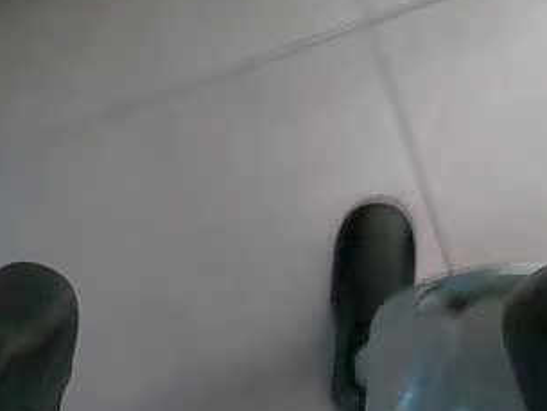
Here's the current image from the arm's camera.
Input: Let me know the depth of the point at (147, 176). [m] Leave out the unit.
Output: 0.631
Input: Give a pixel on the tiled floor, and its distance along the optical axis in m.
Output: (207, 81), 0.632 meters
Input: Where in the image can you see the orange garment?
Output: Orange garment not found
